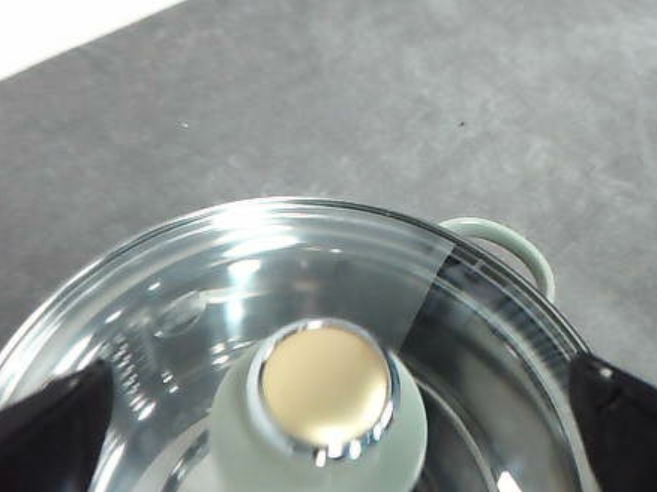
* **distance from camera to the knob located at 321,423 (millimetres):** 198
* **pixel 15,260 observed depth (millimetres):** 451
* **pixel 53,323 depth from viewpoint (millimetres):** 269
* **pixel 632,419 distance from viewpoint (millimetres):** 109
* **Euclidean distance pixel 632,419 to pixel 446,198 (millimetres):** 408
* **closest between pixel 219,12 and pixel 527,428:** pixel 527,428
